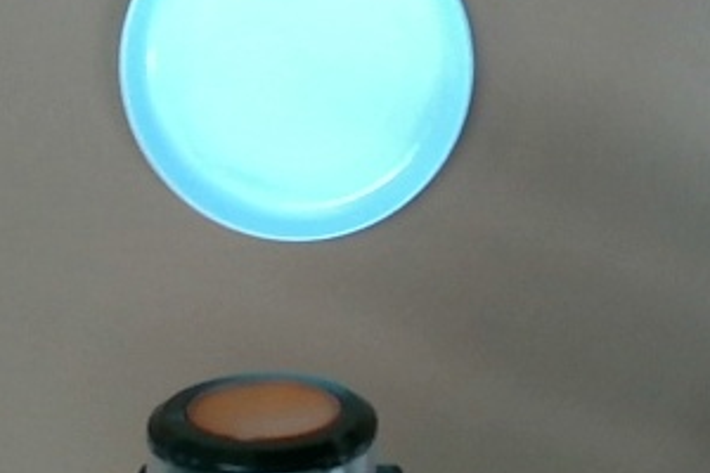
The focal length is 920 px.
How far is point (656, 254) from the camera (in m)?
0.521
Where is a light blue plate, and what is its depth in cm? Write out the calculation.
Pixel: (299, 60)
Edge pixels: (121, 65), (472, 65)
Apparent size = 472 - 121 = 351 px
True size ≈ 18.7 cm
Depth = focal length * true size / apparent size = 920 * 18.7 / 351 = 49.0 cm
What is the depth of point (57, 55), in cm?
50.9
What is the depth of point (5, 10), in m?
0.505
